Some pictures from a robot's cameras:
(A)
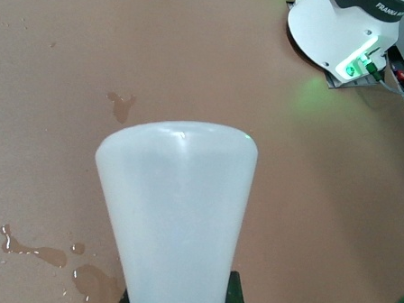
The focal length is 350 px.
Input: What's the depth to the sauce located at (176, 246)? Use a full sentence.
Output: The distance between the lens and the sauce located at (176, 246) is 12.2 cm.
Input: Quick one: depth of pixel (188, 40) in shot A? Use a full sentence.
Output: Pixel (188, 40) in shot A is at a depth of 48.4 cm.
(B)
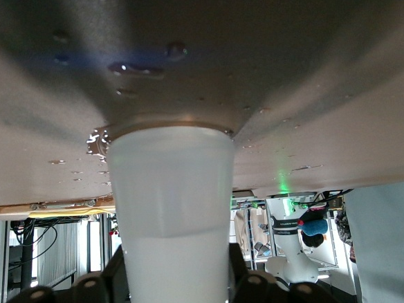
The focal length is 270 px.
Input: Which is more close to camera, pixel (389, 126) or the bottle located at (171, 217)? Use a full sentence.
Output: For pixel (389, 126) versus the bottle located at (171, 217), closer to the camera is the bottle located at (171, 217).
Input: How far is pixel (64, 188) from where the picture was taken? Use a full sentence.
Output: In camera coordinates, pixel (64, 188) has a depth of 31.8 cm.
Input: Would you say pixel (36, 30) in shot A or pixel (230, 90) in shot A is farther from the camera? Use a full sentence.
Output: As for pixel (36, 30) in shot A and pixel (230, 90) in shot A, the farther away is pixel (230, 90) in shot A.
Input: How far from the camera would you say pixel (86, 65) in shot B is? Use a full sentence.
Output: The camera is separated from pixel (86, 65) in shot B by 7.0 cm.
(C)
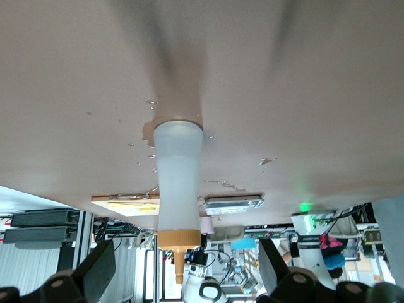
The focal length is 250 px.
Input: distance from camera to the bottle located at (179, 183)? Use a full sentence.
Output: The estimated depth of the bottle located at (179, 183) from the camera is 30.4 cm.
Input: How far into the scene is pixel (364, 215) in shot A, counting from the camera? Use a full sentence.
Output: The camera is separated from pixel (364, 215) in shot A by 48.4 cm.
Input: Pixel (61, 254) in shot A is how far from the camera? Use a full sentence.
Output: The distance between the lens and pixel (61, 254) in shot A is 30.4 cm.
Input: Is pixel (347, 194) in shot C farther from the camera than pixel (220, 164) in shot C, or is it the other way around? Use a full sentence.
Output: Looking at pixel (347, 194) in shot C and pixel (220, 164) in shot C, the one further back is pixel (347, 194) in shot C.
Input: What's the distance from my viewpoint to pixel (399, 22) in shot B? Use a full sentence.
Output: Pixel (399, 22) in shot B is at a depth of 6.5 cm.
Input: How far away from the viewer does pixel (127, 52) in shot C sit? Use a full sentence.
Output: The camera depth at pixel (127, 52) in shot C is 21.3 cm.
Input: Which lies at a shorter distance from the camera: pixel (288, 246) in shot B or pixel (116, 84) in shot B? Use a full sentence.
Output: Of pixel (288, 246) in shot B and pixel (116, 84) in shot B, the lower depth value goes to pixel (116, 84) in shot B.
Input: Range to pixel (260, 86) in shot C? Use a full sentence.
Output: The z-distance from the camera to pixel (260, 86) in shot C is 26.5 cm.
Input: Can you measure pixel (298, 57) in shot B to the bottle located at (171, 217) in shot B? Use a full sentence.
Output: Taking depth into account, pixel (298, 57) in shot B and the bottle located at (171, 217) in shot B are 8.1 cm apart.
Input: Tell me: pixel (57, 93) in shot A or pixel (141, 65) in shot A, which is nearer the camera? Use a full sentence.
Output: In the comparison between pixel (57, 93) in shot A and pixel (141, 65) in shot A, the closer to the camera is pixel (57, 93) in shot A.
